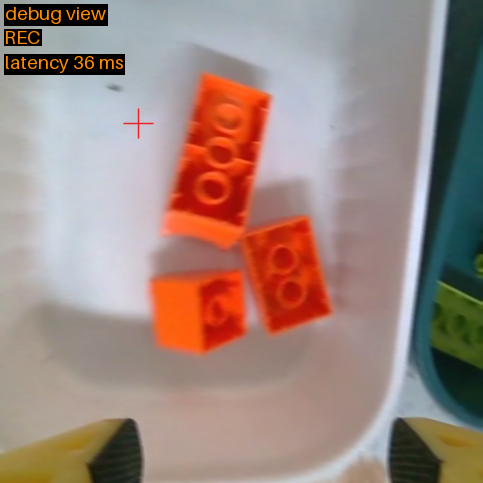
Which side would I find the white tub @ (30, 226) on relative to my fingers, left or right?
Left.

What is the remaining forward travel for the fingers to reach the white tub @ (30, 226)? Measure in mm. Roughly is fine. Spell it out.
One hundred twenty millimetres.

